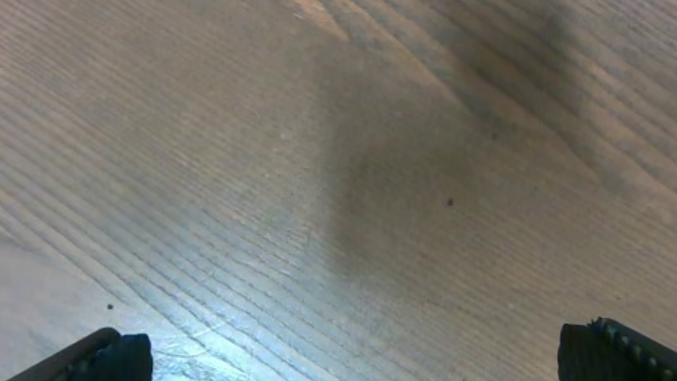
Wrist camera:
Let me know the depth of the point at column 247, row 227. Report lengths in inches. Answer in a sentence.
That's 9.7 inches.
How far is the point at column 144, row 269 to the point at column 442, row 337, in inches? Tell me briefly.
Looks like 6.2 inches.
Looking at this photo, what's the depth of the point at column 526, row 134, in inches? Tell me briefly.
10.0 inches or so.
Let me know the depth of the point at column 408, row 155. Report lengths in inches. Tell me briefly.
Looks like 9.9 inches.
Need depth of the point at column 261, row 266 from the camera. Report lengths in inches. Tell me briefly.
Maybe 9.6 inches.
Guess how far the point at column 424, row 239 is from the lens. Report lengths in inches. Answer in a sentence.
It's 9.7 inches away.
